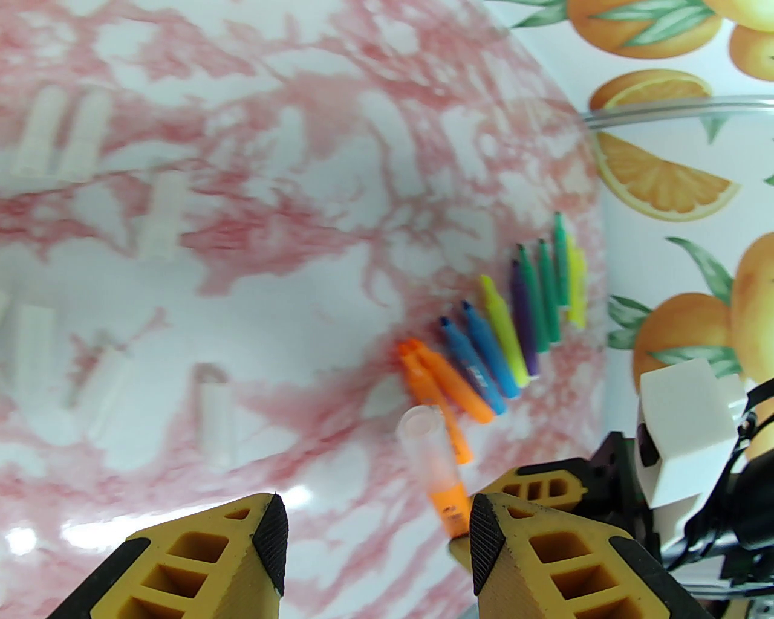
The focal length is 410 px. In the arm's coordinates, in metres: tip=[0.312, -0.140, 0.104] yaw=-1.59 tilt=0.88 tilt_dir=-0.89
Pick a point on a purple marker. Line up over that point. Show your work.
Purple marker: at (520, 293)
Going straight down, the gripper lands at: (199, 424)
Gap right in the image ≈ 0.294 m
Gap up in the image ≈ 0.076 m
Image right, in the arm's axes = (cos(yaw), sin(yaw)) = (cos(-1.59), sin(-1.59)) = (-0.019, -1.000)
Image up, in the arm's axes = (-sin(yaw), cos(yaw)) = (1.000, -0.019)
Move = gap right * image right + gap up * image up = 0.294 * (-0.019, -1.000) + 0.076 * (1.000, -0.019) = (0.070, -0.295) m
Target = tip + move = (0.312, -0.140) + (0.070, -0.295) = (0.382, -0.435) m
Length of the move = sqrt(0.070^2 + (-0.295)^2) = 0.303 m
Lined up already (within 0.02 m)? 0.303 >= 0.02, so no
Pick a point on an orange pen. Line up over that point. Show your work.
Orange pen: at (420, 383)
Going straight down, the gripper lands at: (199, 424)
Gap right in the image ≈ 0.140 m
Gap up in the image ≈ 0.009 m
Image right, in the arm's axes = (cos(yaw), sin(yaw)) = (cos(-1.59), sin(-1.59)) = (-0.019, -1.000)
Image up, in the arm's axes = (-sin(yaw), cos(yaw)) = (1.000, -0.019)
Move = gap right * image right + gap up * image up = 0.140 * (-0.019, -1.000) + 0.009 * (1.000, -0.019) = (0.006, -0.140) m
Target = tip + move = (0.312, -0.140) + (0.006, -0.140) = (0.318, -0.280) m
Length of the move = sqrt(0.006^2 + (-0.140)^2) = 0.140 m
Lined up already (within 0.02 m)? 0.140 >= 0.02, so no
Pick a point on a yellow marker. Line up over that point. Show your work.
Yellow marker: at (498, 312)
Going straight down, the gripper lands at: (199, 424)
Gap right in the image ≈ 0.242 m
Gap up in the image ≈ 0.056 m
Image right, in the arm's axes = (cos(yaw), sin(yaw)) = (cos(-1.59), sin(-1.59)) = (-0.019, -1.000)
Image up, in the arm's axes = (-sin(yaw), cos(yaw)) = (1.000, -0.019)
Move = gap right * image right + gap up * image up = 0.242 * (-0.019, -1.000) + 0.056 * (1.000, -0.019) = (0.051, -0.243) m
Target = tip + move = (0.312, -0.140) + (0.051, -0.243) = (0.363, -0.383) m
Length of the move = sqrt(0.051^2 + (-0.243)^2) = 0.248 m
Lined up already (within 0.02 m)? 0.248 >= 0.02, so no
